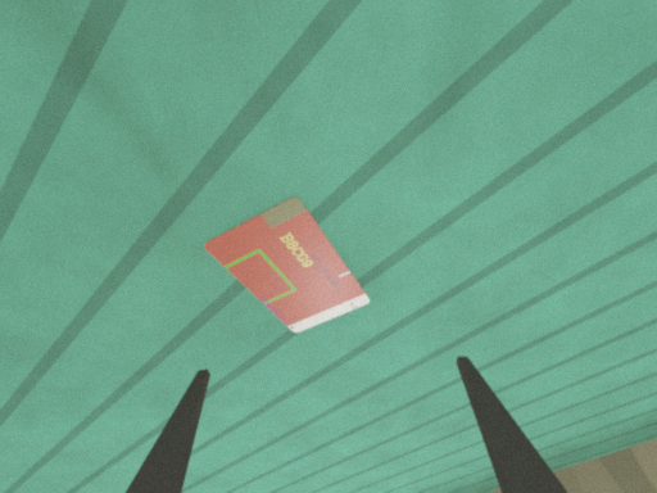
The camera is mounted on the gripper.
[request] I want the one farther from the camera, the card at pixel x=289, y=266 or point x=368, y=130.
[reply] card at pixel x=289, y=266
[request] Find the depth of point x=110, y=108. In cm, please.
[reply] 11.5
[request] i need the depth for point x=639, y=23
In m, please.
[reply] 0.114
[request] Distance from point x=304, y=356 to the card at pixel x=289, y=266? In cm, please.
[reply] 8.7
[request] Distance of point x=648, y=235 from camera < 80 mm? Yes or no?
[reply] No.
